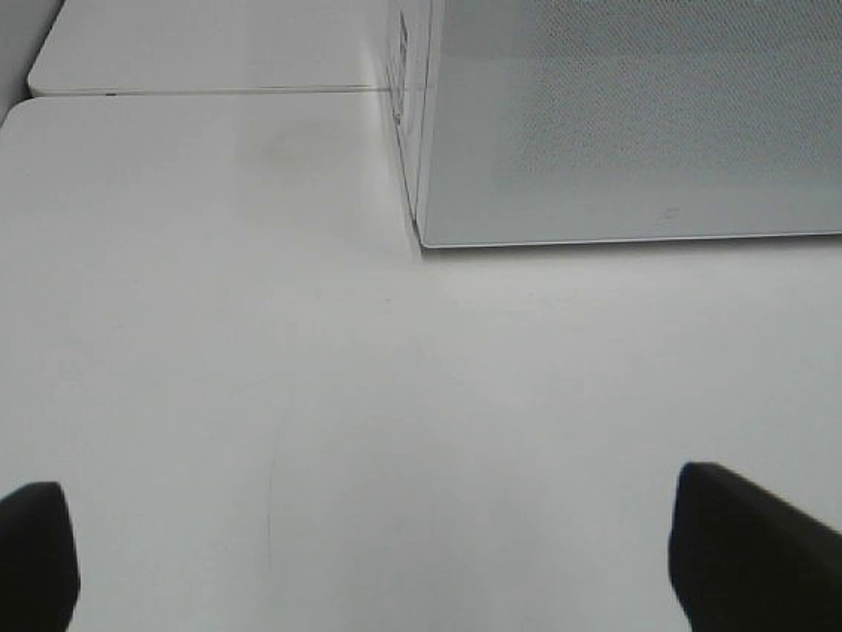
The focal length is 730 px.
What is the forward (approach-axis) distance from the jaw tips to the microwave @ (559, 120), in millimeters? 379 millimeters
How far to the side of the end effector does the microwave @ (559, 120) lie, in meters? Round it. 0.13 meters to the right
